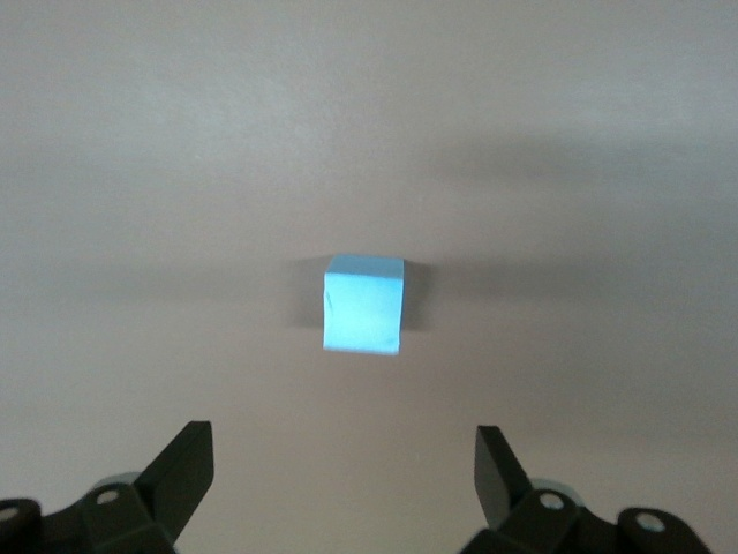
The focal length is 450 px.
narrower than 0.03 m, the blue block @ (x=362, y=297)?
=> No.
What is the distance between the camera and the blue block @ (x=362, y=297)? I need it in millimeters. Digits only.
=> 343
